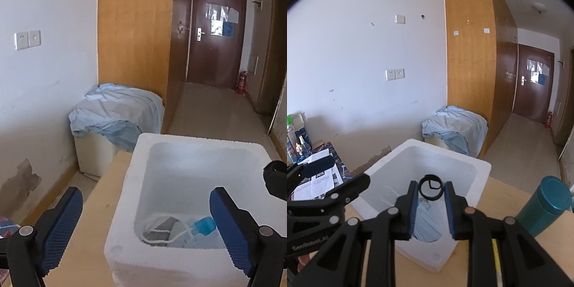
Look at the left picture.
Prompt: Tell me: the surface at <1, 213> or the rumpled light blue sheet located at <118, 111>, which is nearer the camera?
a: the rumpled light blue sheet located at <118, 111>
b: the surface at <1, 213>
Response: b: the surface at <1, 213>

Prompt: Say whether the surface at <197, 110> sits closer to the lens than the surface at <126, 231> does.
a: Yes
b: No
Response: b: No

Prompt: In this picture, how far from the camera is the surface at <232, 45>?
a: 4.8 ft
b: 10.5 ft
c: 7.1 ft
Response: b: 10.5 ft

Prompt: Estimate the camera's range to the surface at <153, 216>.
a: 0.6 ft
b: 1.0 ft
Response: b: 1.0 ft

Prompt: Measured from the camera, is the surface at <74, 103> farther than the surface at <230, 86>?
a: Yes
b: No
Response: b: No

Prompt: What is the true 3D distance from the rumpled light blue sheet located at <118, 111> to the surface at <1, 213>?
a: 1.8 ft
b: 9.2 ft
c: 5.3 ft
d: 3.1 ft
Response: d: 3.1 ft

